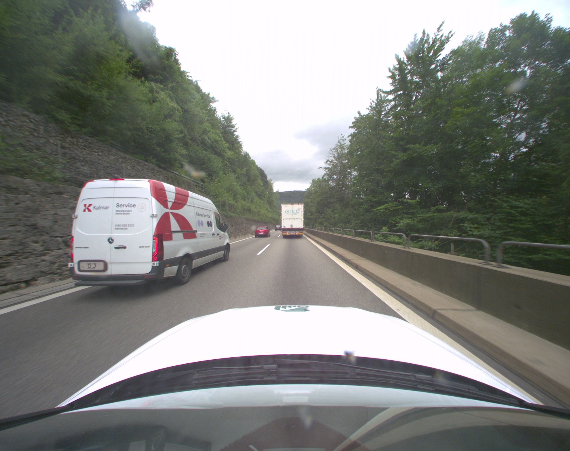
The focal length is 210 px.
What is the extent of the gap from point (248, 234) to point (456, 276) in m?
29.0

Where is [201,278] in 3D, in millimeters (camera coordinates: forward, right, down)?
(6115, -2511, 1540)

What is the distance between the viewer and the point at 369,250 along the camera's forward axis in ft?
26.7

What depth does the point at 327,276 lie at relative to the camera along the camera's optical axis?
6231 mm

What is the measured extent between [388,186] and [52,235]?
79.0ft

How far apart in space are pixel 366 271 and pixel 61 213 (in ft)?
22.6

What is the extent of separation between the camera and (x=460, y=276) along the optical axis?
12.3 feet

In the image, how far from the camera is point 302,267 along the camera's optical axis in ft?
24.9

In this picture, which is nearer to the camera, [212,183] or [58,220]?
[58,220]

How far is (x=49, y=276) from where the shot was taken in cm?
334

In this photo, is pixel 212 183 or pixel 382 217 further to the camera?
pixel 212 183

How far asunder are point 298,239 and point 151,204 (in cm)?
1910

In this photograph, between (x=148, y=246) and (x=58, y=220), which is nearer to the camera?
(x=58, y=220)

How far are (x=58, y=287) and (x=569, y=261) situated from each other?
15.0 metres

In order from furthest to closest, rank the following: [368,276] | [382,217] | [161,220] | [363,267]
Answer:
[382,217] → [363,267] → [368,276] → [161,220]

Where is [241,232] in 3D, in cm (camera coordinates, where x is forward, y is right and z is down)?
(2715, -607, 107)

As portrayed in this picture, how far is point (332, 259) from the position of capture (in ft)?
30.7

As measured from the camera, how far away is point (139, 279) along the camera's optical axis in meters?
3.83

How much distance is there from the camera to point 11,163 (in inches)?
233

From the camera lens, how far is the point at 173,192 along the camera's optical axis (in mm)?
5343

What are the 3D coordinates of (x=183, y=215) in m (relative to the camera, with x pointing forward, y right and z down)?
(5.70, -2.81, -0.24)

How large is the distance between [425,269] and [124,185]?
20.5 ft

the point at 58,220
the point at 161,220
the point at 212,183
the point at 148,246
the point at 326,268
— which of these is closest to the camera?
the point at 58,220
